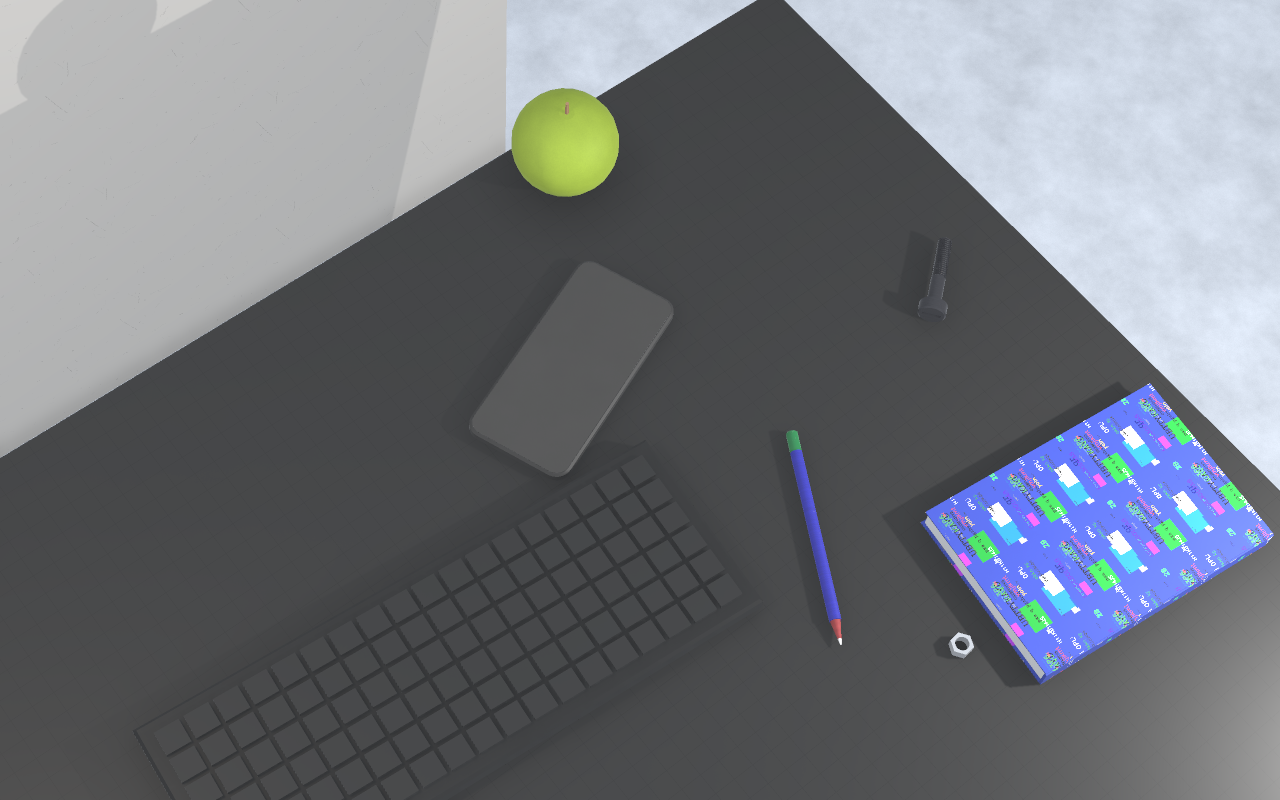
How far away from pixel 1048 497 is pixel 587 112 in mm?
390

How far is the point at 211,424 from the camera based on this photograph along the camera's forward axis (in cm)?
124.3

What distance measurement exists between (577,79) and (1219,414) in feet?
2.508

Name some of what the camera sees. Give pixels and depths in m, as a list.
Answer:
- book (1095,531): 1.230 m
- pen (814,532): 1.227 m

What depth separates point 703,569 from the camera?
1.200 m

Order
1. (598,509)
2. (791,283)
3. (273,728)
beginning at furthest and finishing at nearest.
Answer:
(791,283) > (598,509) > (273,728)

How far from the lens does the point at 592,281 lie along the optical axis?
51.24 inches

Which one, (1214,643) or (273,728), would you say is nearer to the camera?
(273,728)

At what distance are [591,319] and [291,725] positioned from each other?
33.2cm

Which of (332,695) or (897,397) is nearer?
(332,695)

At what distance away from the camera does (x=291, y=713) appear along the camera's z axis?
3.741ft

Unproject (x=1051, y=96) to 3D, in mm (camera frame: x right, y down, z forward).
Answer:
(455, -335, 2167)

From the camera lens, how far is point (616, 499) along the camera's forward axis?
48.10 inches

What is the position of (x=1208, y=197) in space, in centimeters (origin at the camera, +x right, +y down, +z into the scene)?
(61.4, -21.9, 211.7)

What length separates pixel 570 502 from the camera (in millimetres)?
1219

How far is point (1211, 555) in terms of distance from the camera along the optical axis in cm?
122.8

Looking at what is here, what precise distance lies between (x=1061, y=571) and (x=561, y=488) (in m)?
0.315

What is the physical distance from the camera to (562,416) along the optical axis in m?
1.253
